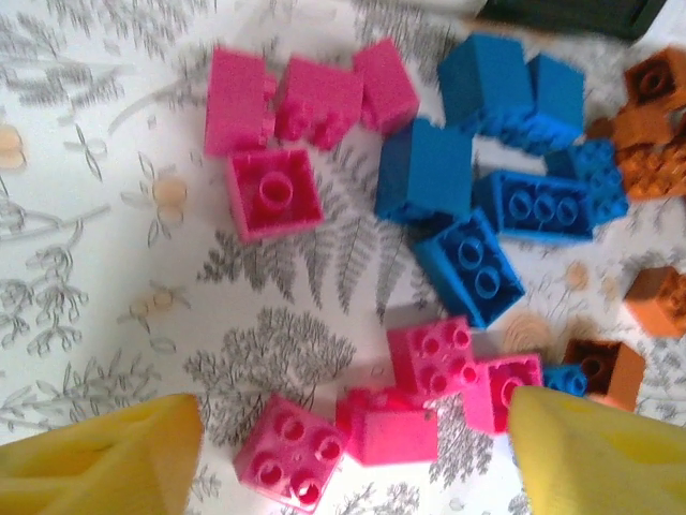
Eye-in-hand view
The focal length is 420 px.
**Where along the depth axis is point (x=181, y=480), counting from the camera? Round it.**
That's 0.08 meters.

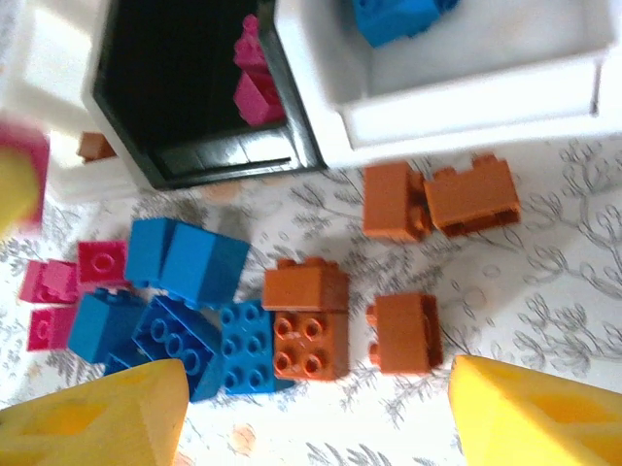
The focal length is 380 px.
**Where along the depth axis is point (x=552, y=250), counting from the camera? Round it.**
That's 0.16 meters.

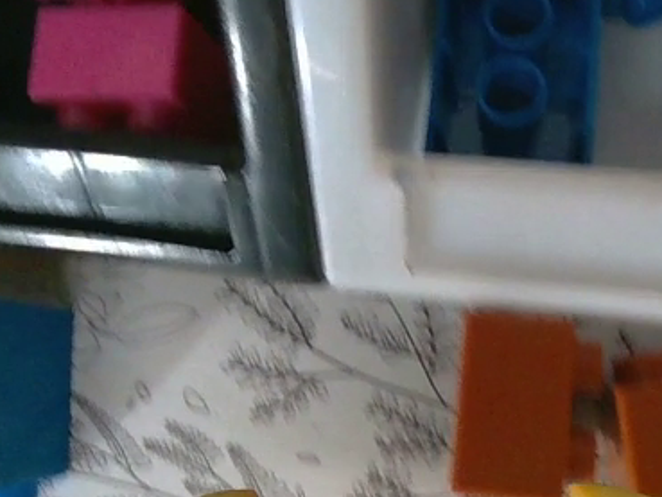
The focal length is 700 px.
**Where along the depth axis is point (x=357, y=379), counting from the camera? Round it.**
That's 0.15 meters.

